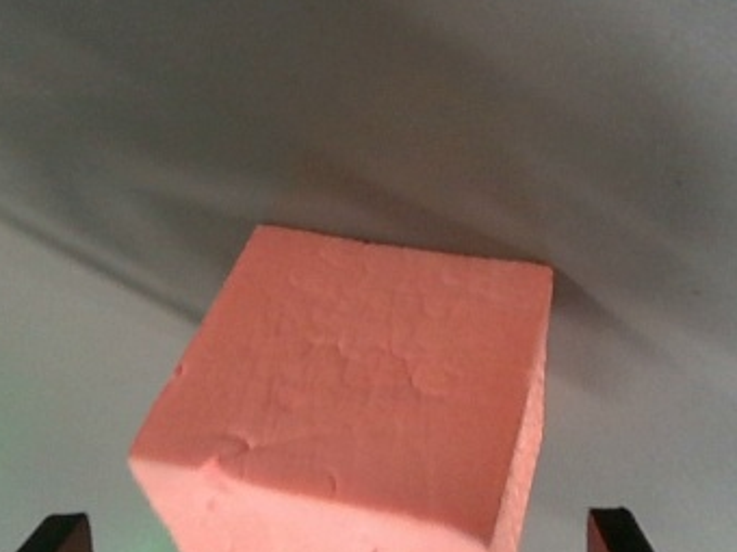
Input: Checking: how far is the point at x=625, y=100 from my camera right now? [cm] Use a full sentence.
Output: The z-distance from the camera to the point at x=625, y=100 is 13.6 centimeters.
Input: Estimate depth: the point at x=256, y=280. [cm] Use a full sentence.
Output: The distance between the camera and the point at x=256, y=280 comes out to 17.0 centimeters.
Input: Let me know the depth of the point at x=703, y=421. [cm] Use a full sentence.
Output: From the viewpoint of this photo, the point at x=703, y=421 is 18.6 centimeters away.
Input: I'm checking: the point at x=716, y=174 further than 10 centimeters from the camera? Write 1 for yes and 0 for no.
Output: 1
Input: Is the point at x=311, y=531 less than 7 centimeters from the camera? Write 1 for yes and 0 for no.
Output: 0
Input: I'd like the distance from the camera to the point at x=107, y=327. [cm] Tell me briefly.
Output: The scene depth at the point at x=107, y=327 is 23.2 centimeters.
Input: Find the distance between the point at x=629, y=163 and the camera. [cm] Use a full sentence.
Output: The distance between the camera and the point at x=629, y=163 comes out to 14.4 centimeters.
